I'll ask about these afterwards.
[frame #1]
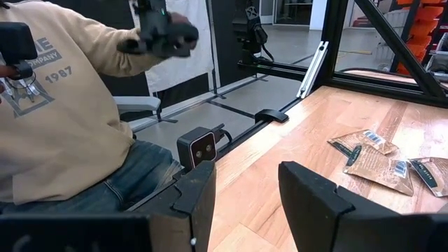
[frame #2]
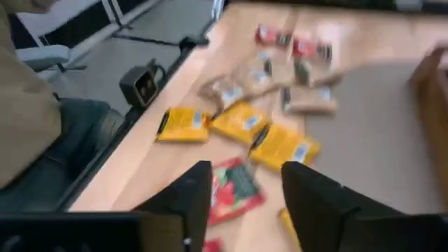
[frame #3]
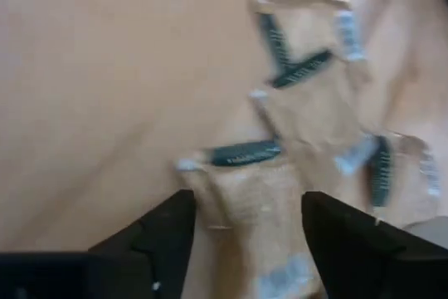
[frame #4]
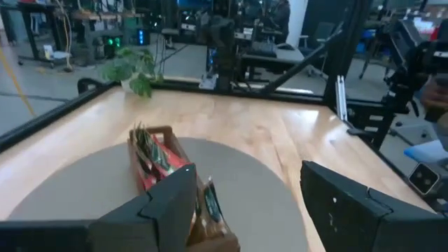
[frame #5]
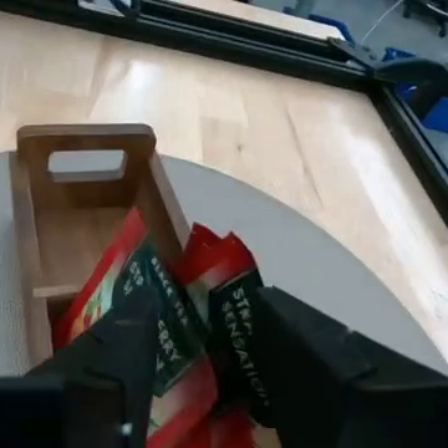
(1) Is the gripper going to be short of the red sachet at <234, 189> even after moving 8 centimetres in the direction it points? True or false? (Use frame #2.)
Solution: True.
